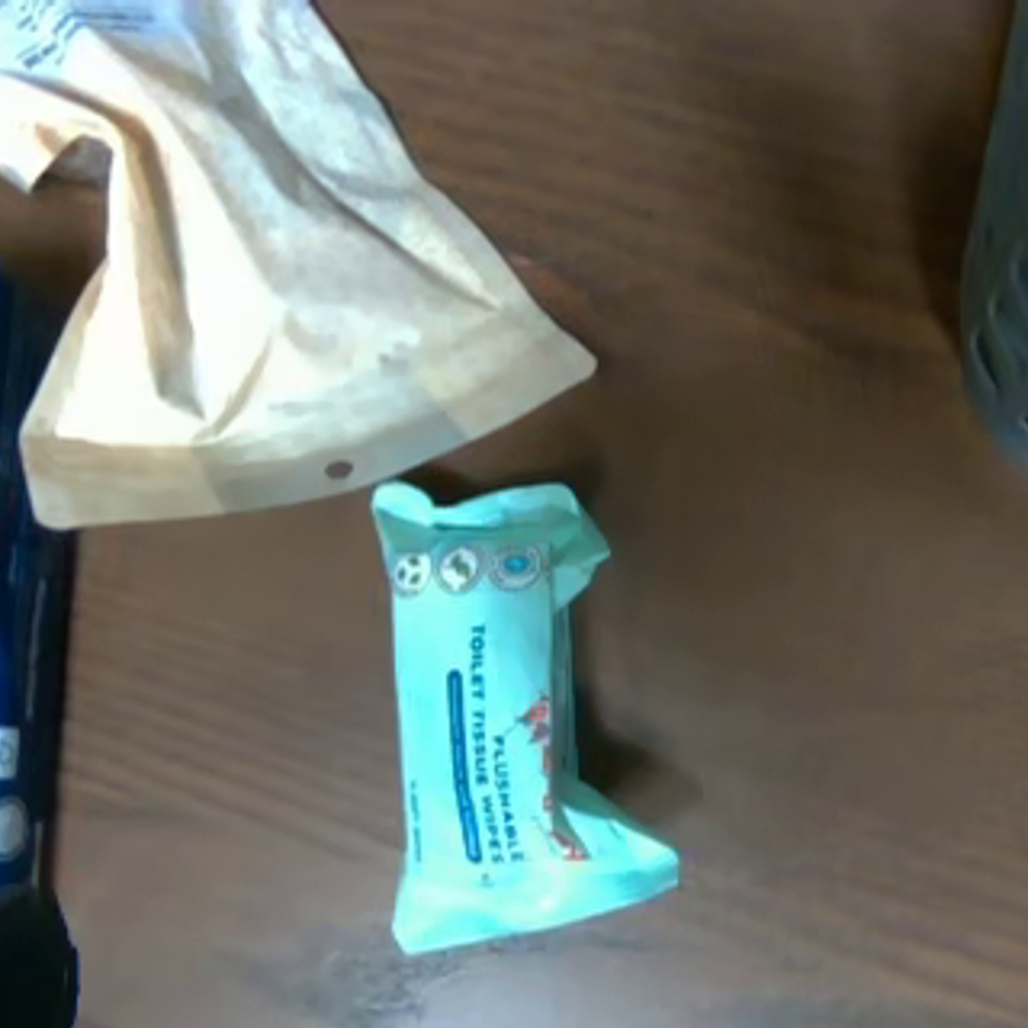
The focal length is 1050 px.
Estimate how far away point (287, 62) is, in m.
0.330
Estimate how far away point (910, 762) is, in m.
0.302
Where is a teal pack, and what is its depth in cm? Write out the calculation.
Location: (496, 711)
Opposite edges: (513, 489), (536, 929)
Span in pixels = √((536 - 513)² + (929 - 489)²) = 441 px
Actual span ≈ 11.7 cm
Distance from the camera = focal length · actual span / span in pixels = 1050 · 11.7 / 441 = 27.9 cm
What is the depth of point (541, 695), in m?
0.263
